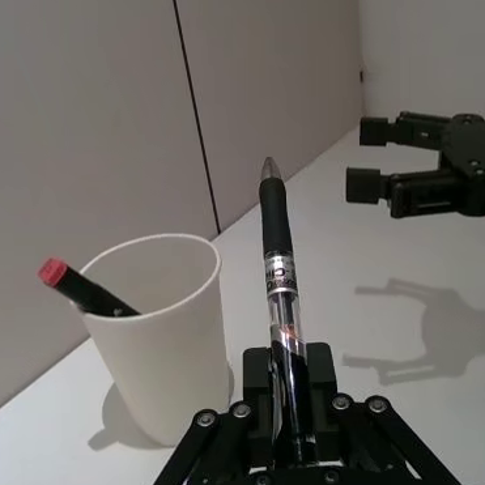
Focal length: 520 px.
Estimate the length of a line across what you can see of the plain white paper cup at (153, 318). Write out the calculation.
Actual size ≈ 13.5 cm
Opposite edges: (147, 236), (163, 444)
Apparent size = √((163 - 147)² + (444 - 236)²) = 209 px
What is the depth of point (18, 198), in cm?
37.1
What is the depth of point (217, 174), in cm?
55.5
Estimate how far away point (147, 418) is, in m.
0.33
